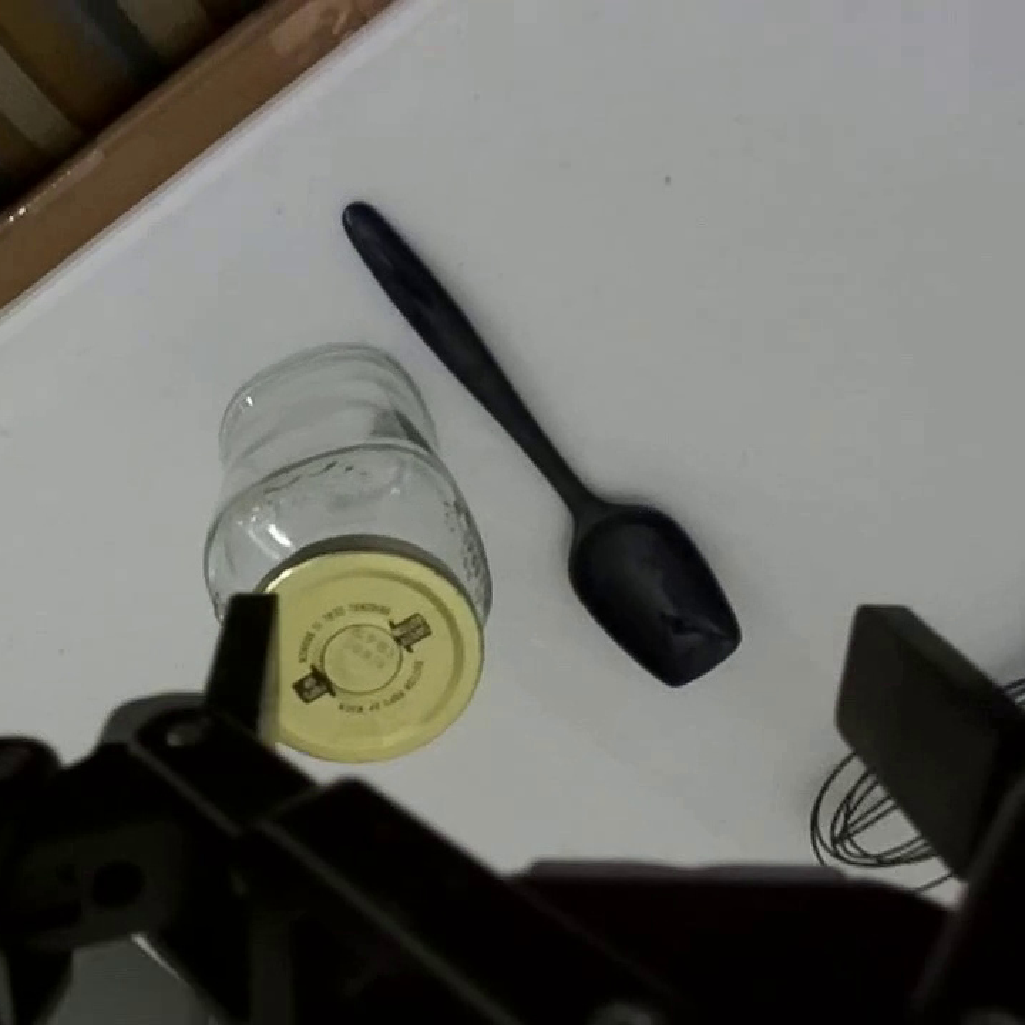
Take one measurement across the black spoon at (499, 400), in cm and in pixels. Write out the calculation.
Actual size ~ 24.8 cm
Opposite edges: (346, 208), (713, 667)
Apparent size = sqrt((713 - 346)**2 + (667 - 208)**2) = 588 px
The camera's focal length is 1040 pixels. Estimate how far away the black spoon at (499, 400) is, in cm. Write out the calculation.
Depth = focal length * actual size / apparent size = 1040 * 24.8 / 588 = 43.9 cm
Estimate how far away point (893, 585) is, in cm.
48.8
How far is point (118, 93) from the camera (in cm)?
43.6
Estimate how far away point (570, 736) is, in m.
0.51
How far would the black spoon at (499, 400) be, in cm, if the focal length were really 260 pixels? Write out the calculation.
Depth = focal length * actual size / apparent size = 260 * 24.8 / 588 = 11.0 cm
